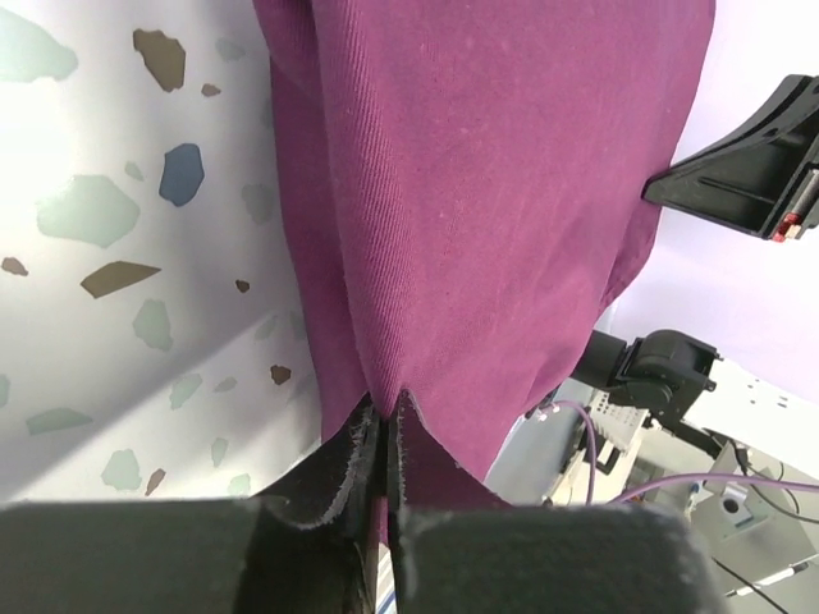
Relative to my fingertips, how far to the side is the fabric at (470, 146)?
Right: 2.3 centimeters
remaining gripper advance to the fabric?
4.4 centimeters
